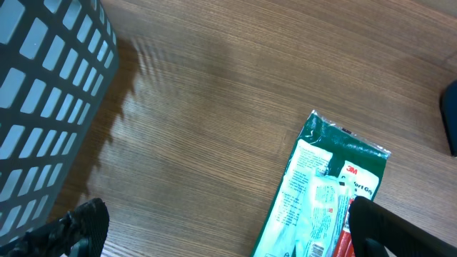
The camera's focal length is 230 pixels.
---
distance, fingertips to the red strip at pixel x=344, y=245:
0.256 m
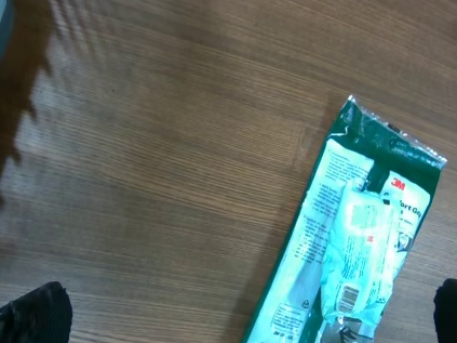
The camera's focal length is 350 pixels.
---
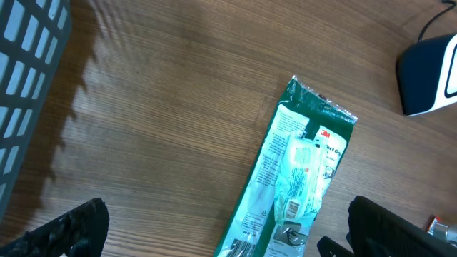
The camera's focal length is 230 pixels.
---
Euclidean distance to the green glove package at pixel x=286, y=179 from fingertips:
0.224 m
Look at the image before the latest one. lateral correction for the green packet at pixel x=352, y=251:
right
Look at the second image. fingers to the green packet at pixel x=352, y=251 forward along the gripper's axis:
0.172 m
